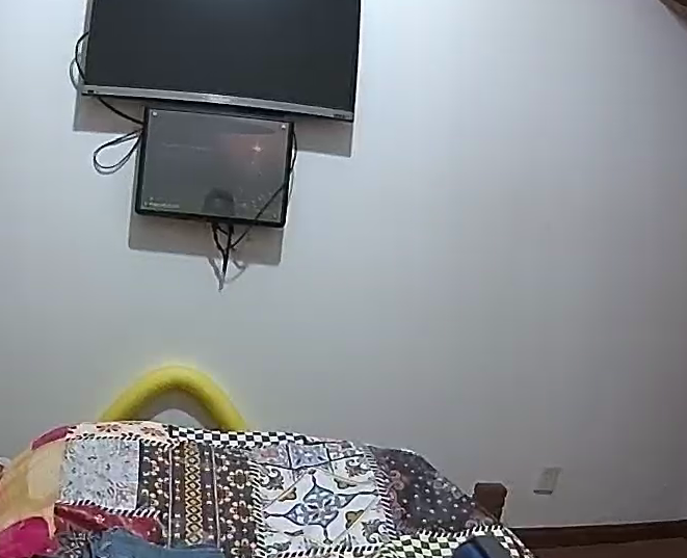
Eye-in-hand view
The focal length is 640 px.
Which one is more in the foreground, the spot at pixel (402, 194) or the spot at pixel (15, 279)?
The spot at pixel (15, 279)

Which one is more in the foreground, the spot at pixel (302, 70) or the spot at pixel (518, 178)?
The spot at pixel (302, 70)

How far off is the spot at pixel (240, 425) from whoever took this picture?
178 cm

Please tell me the depth of the spot at pixel (139, 37) as seen from the camera.
158 cm

From where this photo was taken, how far away is the spot at pixel (8, 270)?
160 cm

I'd like to know the distance between the spot at pixel (240, 425) and the spot at pixel (302, 70).
102 cm

I'd like to know the distance between the spot at pixel (15, 279) and the spot at pixel (518, 178).
153 cm

If you stretched a string from the spot at pixel (8, 270) straight to the spot at pixel (402, 194), how long would it be?
115 cm

